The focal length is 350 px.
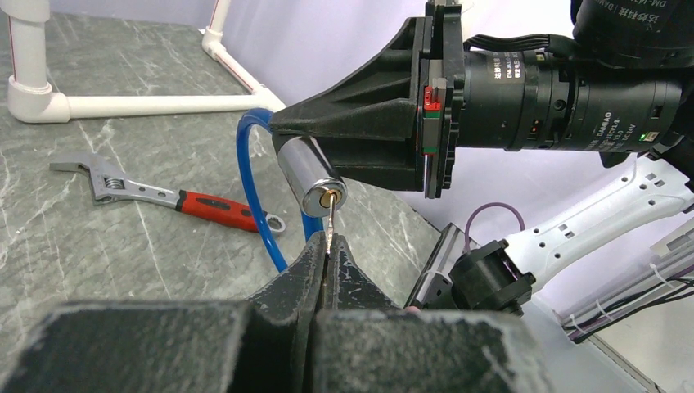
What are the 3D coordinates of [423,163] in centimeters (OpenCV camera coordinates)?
(4.2, -1.9, 19.4)

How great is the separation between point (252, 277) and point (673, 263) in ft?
2.16

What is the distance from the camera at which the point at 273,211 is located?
0.49 metres

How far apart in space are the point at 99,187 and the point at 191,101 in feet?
0.74

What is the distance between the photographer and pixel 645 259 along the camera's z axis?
23.80 inches

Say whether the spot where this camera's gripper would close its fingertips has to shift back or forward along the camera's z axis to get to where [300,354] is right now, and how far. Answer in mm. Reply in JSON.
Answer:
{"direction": "back", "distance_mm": 99}

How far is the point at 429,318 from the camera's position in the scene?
0.111 ft

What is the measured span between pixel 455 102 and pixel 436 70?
0.03m

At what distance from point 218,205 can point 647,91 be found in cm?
39.6

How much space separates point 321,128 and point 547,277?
1.103 feet

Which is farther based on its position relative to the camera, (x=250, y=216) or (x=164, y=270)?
(x=250, y=216)

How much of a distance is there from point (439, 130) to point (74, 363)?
171 mm

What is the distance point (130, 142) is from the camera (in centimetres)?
44.4

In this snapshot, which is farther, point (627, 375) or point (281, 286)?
point (627, 375)

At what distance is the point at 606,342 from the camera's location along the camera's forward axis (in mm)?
730

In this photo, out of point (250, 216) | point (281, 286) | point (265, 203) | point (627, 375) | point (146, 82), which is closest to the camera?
point (281, 286)

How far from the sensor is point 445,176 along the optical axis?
0.694ft

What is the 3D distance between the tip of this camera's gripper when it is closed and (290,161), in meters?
0.05

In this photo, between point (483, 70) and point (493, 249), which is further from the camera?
point (493, 249)

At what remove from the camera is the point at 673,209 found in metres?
0.36

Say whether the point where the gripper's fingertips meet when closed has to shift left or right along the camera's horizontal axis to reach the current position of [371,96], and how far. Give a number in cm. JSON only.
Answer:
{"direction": "right", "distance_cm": 2.0}

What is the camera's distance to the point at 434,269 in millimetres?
585

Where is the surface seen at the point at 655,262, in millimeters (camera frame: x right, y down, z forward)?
(521, 107, 589)

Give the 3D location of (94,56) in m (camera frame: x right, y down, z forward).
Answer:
(-0.380, -0.215, 0.528)

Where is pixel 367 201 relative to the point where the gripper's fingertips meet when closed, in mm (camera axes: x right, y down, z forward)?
(45, -12, 485)

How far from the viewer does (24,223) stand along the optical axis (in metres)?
0.31

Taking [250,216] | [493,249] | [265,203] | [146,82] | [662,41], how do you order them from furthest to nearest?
[146,82]
[265,203]
[250,216]
[493,249]
[662,41]
